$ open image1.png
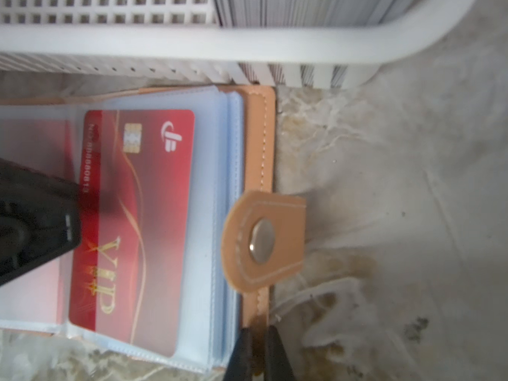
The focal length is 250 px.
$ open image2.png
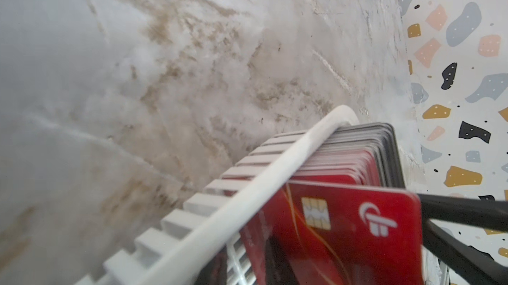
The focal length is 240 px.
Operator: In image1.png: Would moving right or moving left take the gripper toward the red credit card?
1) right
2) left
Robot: 2) left
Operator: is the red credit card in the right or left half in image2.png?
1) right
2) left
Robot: 1) right
